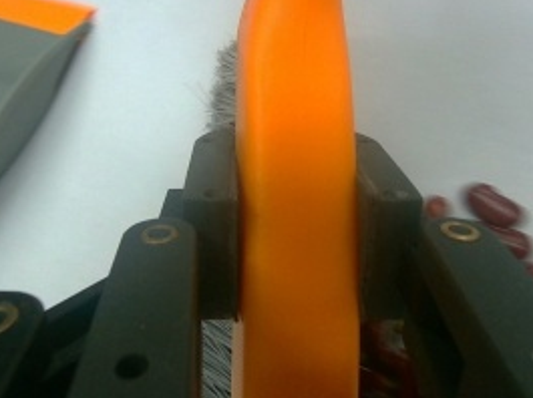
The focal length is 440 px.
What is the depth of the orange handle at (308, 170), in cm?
8.5
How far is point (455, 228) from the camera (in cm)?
7.5
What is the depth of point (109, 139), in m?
0.168
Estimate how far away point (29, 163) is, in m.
0.181
